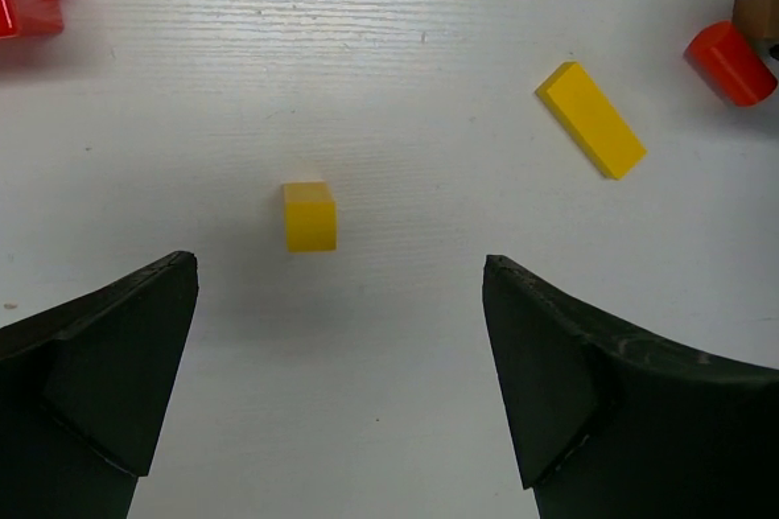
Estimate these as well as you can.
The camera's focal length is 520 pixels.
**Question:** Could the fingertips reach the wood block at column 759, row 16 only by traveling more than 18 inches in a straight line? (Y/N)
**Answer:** N

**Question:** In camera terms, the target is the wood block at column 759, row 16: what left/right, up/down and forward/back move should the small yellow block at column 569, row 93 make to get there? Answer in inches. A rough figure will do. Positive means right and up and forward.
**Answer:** 4, 2, 0

